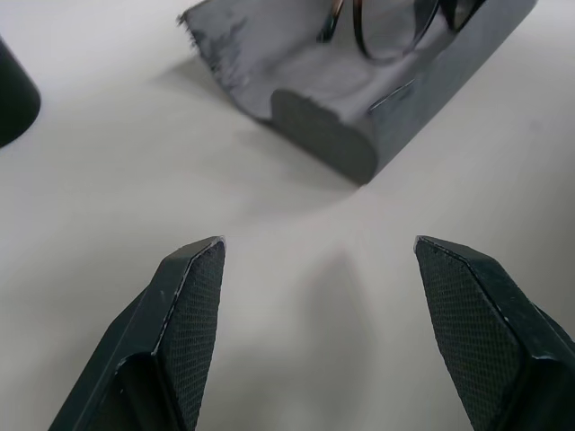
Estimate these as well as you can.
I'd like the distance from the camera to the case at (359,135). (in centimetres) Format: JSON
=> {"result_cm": 13.6}
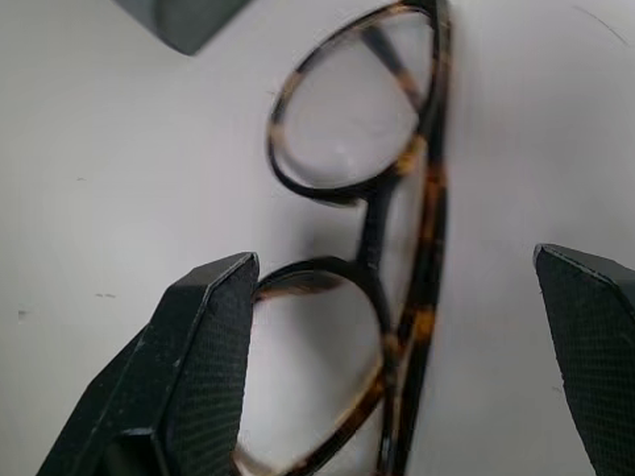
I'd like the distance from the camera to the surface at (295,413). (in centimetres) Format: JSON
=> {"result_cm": 11.8}
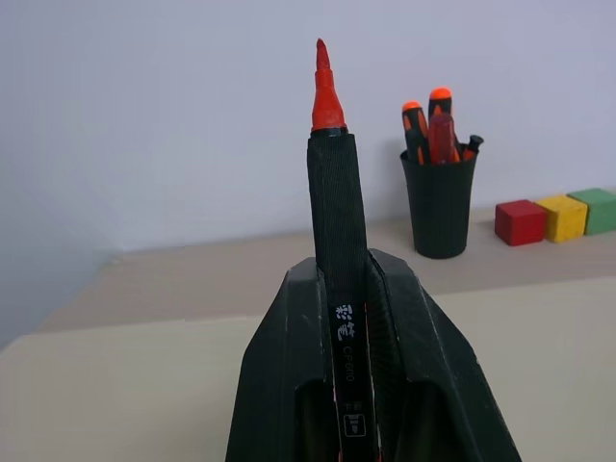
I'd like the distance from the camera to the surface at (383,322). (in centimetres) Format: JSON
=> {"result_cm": 7.1}
